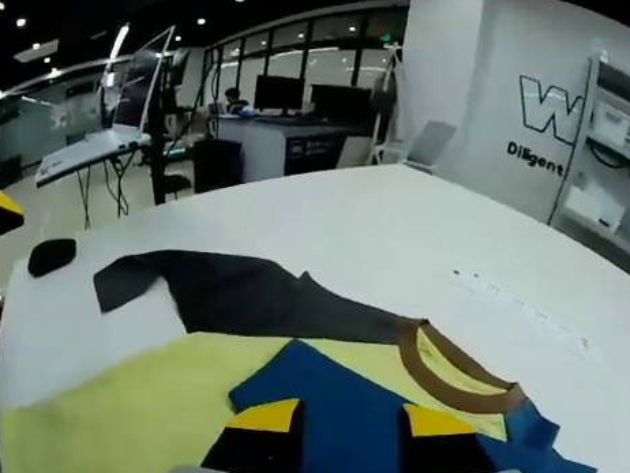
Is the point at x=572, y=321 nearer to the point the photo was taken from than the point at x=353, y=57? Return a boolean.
True

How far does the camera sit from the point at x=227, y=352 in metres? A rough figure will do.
It's roughly 0.22 m from the lens.

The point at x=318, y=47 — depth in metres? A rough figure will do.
Roughly 3.63 m from the viewpoint.

